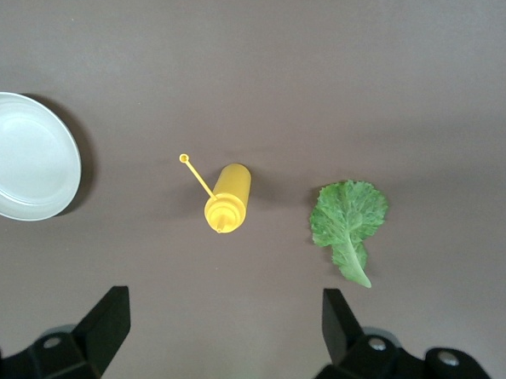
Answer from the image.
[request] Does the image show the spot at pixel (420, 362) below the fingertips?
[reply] yes
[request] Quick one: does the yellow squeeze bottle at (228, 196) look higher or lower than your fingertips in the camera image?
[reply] higher
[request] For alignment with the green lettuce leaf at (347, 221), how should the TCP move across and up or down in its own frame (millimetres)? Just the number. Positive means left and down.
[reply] -159, 48
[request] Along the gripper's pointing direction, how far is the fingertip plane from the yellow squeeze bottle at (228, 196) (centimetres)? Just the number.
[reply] 21.0
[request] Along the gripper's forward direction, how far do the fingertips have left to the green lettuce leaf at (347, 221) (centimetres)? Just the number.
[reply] 32.7
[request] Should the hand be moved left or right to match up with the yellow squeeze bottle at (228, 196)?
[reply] left
